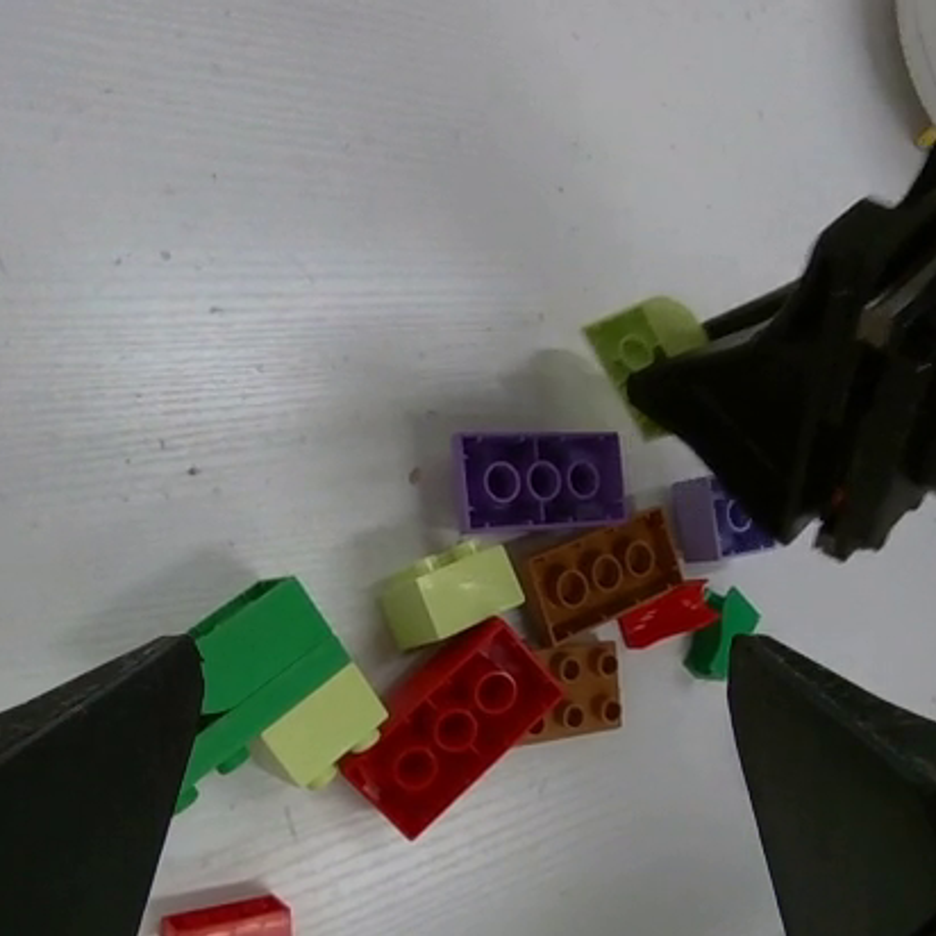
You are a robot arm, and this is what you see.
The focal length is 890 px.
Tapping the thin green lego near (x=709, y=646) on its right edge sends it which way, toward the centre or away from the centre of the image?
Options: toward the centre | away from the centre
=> toward the centre
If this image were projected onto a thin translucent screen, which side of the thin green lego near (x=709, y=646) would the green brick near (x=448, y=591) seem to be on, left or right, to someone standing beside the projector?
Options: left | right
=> left
